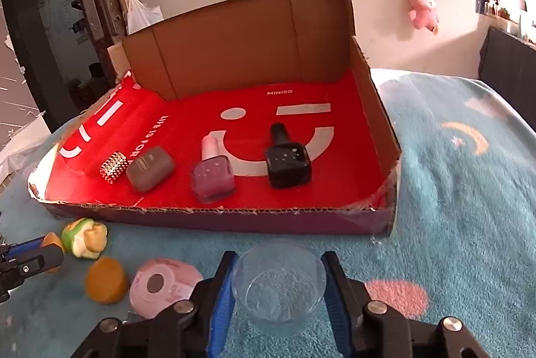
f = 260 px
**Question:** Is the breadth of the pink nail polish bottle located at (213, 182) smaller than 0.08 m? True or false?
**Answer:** True.

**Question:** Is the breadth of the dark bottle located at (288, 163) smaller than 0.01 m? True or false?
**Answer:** False.

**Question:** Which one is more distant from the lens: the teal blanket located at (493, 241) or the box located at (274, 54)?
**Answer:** The box.

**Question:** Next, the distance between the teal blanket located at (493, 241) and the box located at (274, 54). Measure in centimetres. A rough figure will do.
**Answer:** roughly 33 cm

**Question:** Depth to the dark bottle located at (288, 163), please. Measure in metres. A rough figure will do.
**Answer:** Roughly 0.20 m.

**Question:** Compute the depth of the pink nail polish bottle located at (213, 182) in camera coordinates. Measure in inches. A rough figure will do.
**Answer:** Depth: 8 in.

